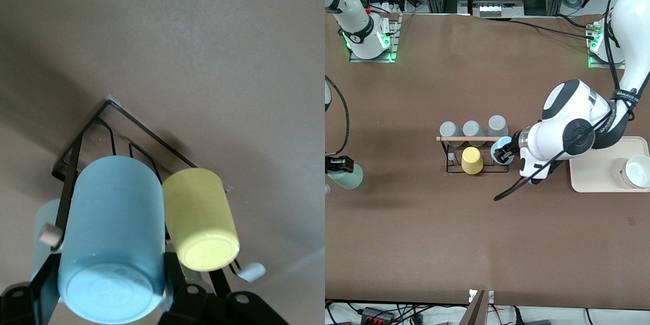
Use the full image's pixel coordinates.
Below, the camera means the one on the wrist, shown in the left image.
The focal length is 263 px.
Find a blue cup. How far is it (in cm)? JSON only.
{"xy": [112, 237], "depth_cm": 13.1}
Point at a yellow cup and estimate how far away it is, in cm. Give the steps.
Pixel: (201, 218)
Edges: (184, 169), (214, 270)
Apparent span = √((214 - 184)² + (270 - 169)²) = 105 px
Physical span ≈ 10.6 cm
Depth = focal length · physical span / apparent span = 263 · 10.6 / 105 = 26.6 cm
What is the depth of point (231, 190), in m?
0.417
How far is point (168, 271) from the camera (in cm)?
13.3
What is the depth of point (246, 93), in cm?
32.9
